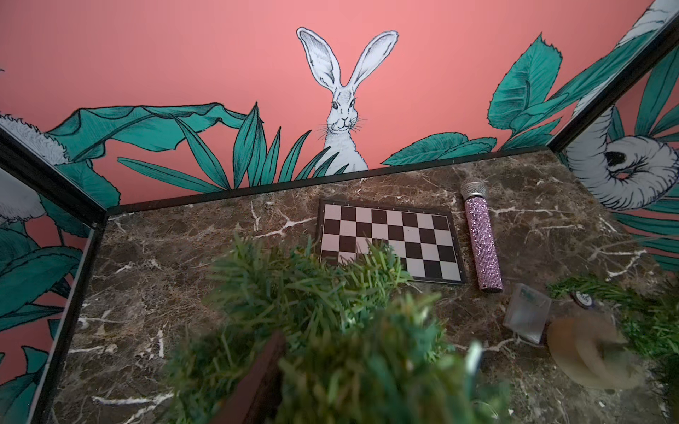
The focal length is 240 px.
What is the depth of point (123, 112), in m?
0.374
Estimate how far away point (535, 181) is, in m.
0.609
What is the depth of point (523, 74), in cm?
50.9
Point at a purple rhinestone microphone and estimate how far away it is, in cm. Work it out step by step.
Pixel: (472, 189)
Opposite edges: (471, 178), (493, 292)
Apparent size = √((493 − 471)² + (292 − 178)²) = 116 px
Physical size ≈ 23.3 cm
Distance from the camera = focal length × physical size / apparent size = 240 × 23.3 / 116 = 48.2 cm
